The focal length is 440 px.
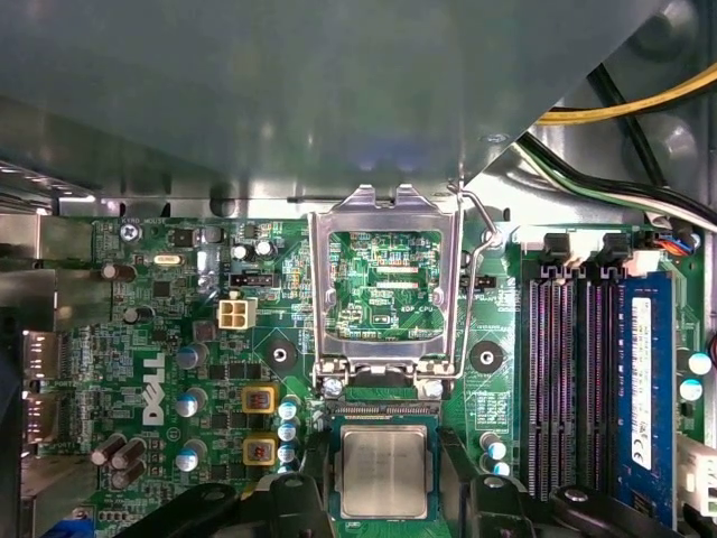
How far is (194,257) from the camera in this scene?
0.535ft

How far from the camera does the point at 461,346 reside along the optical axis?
0.161m

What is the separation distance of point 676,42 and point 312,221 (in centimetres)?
16.4

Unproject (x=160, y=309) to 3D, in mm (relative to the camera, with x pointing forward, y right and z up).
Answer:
(163, -73, -13)

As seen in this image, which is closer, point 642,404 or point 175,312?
point 642,404

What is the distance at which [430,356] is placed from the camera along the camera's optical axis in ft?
0.521

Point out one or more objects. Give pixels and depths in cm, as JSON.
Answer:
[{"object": "cpu", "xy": [384, 471], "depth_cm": 15.2}, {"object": "green board", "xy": [168, 336], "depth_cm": 16.2}]

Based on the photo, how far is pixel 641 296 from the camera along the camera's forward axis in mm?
142

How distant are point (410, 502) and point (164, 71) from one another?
0.483 ft

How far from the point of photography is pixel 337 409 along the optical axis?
0.158 meters

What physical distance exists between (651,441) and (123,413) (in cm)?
17.9

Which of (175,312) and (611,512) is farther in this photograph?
(175,312)

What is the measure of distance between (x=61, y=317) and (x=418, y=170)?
0.118 m

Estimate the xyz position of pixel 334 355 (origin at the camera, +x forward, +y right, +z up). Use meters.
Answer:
(0.159, -0.009, -0.029)

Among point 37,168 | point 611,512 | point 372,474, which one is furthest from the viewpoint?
point 372,474

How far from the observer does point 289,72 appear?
67mm

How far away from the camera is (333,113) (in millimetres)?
83

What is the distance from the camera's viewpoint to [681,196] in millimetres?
156
